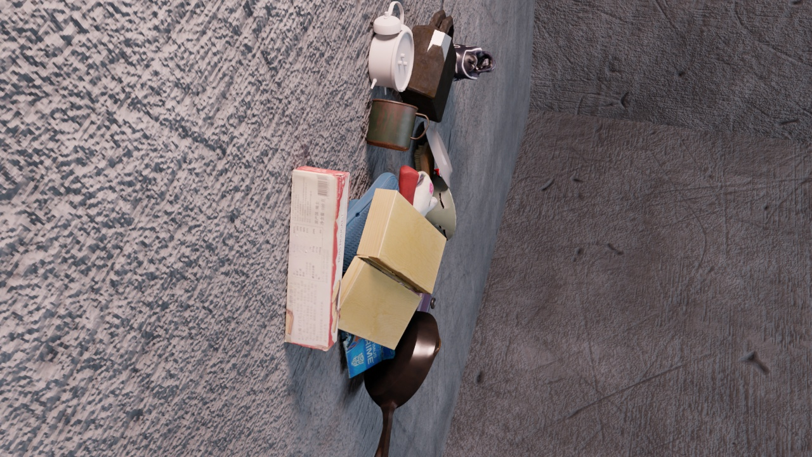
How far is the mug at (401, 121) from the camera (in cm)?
106.6
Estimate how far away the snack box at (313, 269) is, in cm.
86.7
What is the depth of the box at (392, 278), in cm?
107.7
